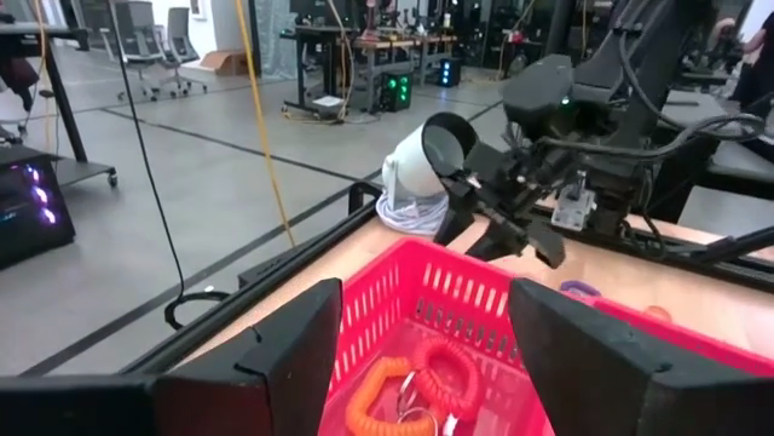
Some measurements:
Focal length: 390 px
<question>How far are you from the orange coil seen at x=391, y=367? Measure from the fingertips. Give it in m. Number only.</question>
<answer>0.122</answer>
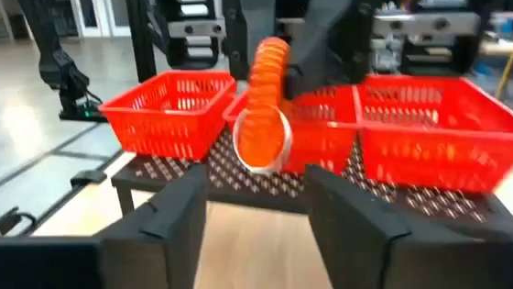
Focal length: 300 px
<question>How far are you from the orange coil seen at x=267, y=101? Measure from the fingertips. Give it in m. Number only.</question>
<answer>0.029</answer>
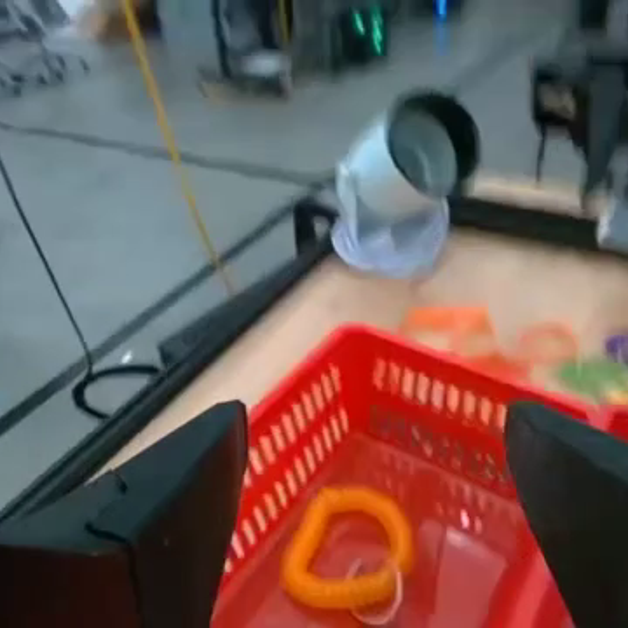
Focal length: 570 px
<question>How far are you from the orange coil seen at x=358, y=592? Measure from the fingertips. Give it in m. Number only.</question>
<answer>0.132</answer>
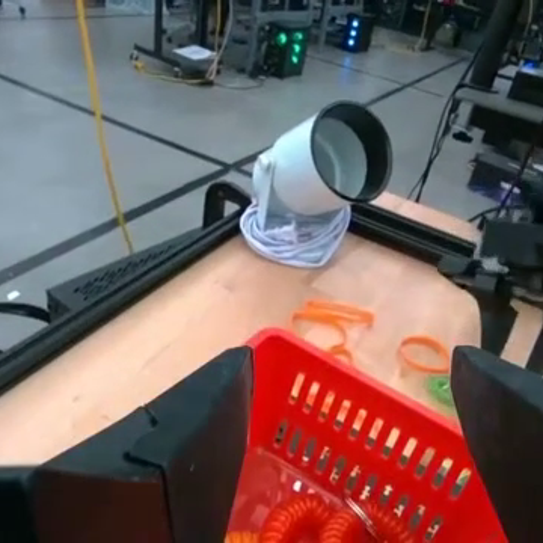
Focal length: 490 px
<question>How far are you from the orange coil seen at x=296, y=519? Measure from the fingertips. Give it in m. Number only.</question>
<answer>0.097</answer>
